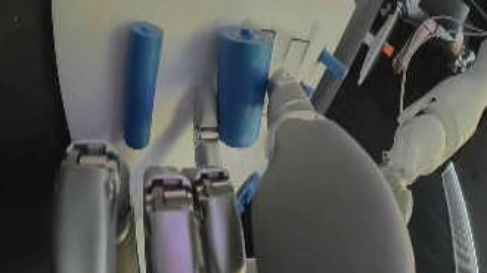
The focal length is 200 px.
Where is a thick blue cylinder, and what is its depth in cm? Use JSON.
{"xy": [143, 50], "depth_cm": 7.0}
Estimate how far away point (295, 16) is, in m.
0.170
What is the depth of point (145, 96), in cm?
8.1
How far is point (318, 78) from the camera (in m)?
0.340
